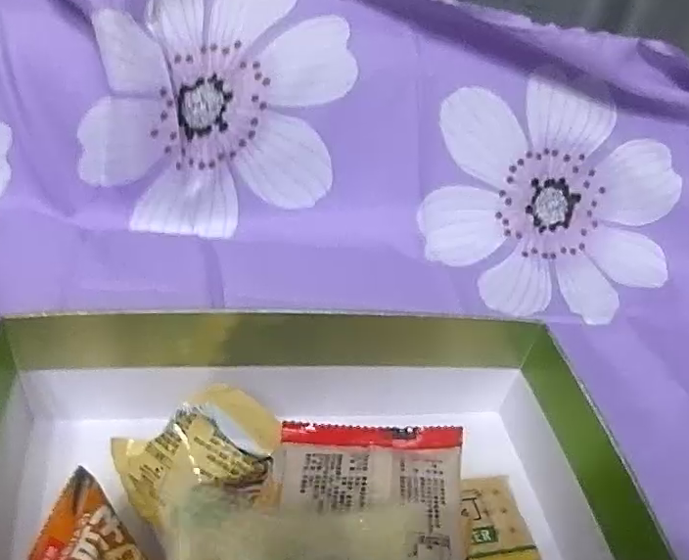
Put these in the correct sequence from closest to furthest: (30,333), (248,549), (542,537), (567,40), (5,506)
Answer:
(248,549)
(5,506)
(30,333)
(542,537)
(567,40)

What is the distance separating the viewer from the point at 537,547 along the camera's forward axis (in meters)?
0.265

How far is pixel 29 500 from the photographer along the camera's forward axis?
0.239 meters

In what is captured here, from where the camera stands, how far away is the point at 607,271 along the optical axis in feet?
1.606

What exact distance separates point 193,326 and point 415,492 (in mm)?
124

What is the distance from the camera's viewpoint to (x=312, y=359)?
289 millimetres

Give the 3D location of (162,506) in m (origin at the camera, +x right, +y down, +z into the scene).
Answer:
(-0.077, 0.091, 0.229)

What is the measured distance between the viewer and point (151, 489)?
0.756ft

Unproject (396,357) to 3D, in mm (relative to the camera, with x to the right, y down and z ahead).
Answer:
(26, 39, 298)

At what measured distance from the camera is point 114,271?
1.270ft

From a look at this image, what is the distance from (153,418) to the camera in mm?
289

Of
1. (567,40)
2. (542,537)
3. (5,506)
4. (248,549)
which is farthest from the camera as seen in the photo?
(567,40)

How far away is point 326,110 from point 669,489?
14.38 inches

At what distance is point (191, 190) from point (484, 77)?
0.833 feet

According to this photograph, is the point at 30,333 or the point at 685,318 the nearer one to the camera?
the point at 30,333

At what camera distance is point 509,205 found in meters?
0.498

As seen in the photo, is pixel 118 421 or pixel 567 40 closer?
pixel 118 421

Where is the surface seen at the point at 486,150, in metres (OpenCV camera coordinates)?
(0.116, -0.112, 0.489)

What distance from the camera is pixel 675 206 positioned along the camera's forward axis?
49.1cm

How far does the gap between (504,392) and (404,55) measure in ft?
0.936

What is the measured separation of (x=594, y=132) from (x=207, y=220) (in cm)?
33.7

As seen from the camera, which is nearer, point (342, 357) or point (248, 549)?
point (248, 549)

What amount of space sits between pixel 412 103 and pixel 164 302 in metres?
0.250
